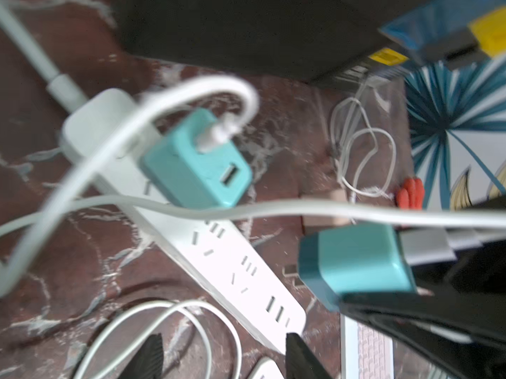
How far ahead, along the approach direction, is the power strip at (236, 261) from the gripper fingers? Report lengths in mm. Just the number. 73
